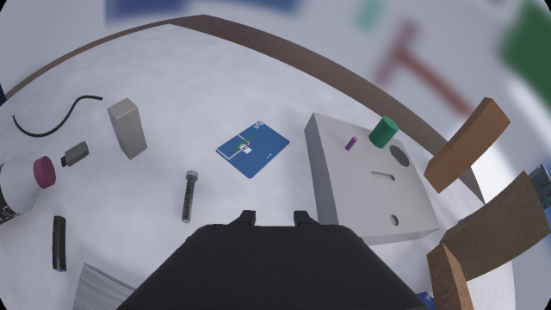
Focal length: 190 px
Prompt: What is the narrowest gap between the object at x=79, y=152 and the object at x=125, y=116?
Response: 4.5 centimeters.

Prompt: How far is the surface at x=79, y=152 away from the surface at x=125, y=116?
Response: 9.1 centimeters.

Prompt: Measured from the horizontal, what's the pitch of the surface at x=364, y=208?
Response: 0 degrees.

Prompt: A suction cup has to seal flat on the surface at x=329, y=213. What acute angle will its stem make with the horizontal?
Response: 0 degrees.

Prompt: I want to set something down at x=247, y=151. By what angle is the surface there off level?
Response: 0 degrees.

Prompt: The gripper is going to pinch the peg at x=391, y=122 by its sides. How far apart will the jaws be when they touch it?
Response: 3.0 centimeters.

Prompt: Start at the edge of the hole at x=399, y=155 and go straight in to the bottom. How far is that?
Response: 1.9 centimeters.

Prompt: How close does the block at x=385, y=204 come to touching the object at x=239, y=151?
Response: 2.5 centimeters.

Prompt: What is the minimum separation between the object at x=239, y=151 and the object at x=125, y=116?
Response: 8.1 centimeters.

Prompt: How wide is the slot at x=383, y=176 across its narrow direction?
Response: 1.0 centimeters.

